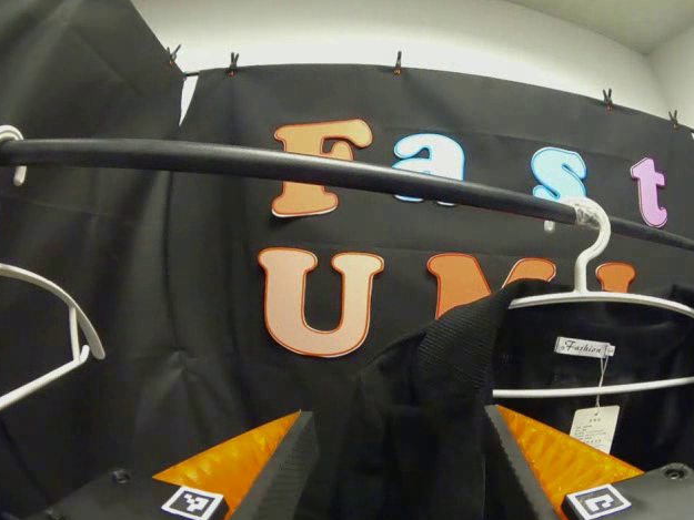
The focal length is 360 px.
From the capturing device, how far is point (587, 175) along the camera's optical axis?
3.186 ft

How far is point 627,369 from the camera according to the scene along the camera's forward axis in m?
0.236

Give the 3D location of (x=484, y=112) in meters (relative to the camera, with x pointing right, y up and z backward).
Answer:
(0.456, 0.580, -1.055)

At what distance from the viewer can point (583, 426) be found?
23.8 centimetres

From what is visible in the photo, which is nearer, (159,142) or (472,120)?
(159,142)

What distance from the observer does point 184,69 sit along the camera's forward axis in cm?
114.4

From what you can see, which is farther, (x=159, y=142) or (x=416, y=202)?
(x=416, y=202)

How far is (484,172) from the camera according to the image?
3.307 feet

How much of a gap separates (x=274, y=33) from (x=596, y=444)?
2.017 metres

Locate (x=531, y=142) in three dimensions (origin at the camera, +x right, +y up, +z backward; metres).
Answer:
(0.607, 0.454, -1.016)

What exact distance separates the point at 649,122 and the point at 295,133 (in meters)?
1.484

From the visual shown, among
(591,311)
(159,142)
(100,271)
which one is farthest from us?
(100,271)

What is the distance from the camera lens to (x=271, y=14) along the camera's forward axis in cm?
145.3

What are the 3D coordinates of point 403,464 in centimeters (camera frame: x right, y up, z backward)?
(4.2, -20.2, -25.9)

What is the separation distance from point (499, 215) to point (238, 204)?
786mm

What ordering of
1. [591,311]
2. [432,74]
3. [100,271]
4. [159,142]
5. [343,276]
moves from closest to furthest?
[159,142] < [591,311] < [100,271] < [343,276] < [432,74]

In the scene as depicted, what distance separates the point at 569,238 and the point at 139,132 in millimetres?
1360

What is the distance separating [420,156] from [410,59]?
0.562 meters

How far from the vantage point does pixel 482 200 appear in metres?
0.235

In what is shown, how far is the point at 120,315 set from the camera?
30.61 inches

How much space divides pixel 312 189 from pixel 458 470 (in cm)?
92.7

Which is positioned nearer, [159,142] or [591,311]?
[159,142]

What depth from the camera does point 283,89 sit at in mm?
1119
